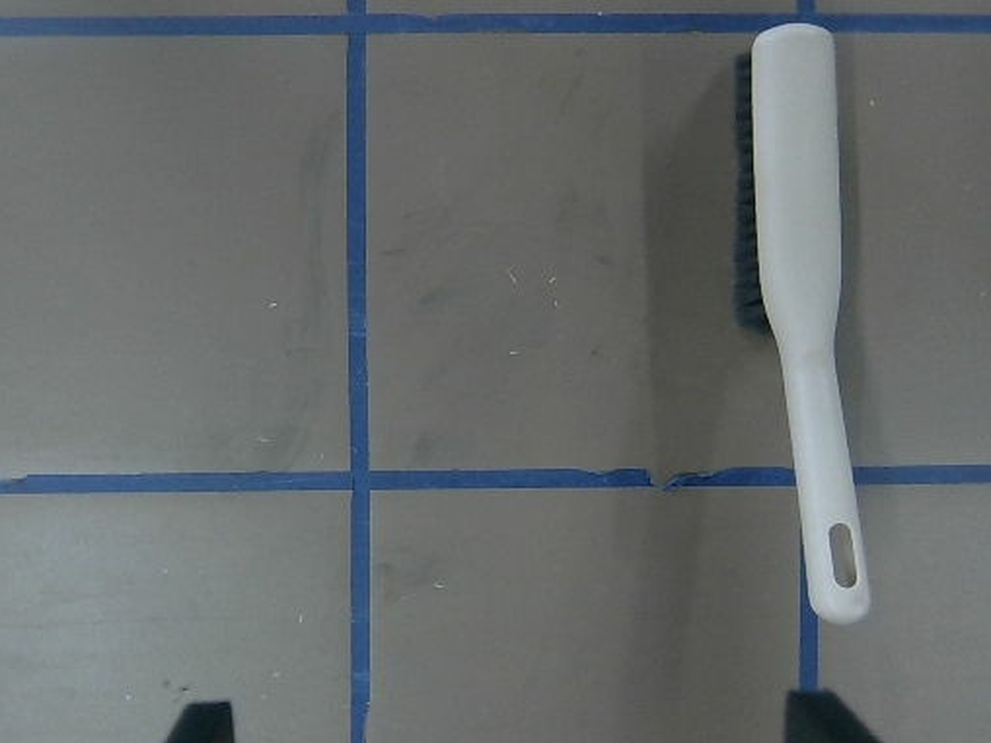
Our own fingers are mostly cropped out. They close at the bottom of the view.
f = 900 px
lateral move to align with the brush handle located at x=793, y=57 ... Right 15.0 cm.
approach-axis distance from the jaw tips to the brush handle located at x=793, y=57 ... 27.8 cm.
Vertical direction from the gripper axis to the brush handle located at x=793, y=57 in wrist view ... Up.
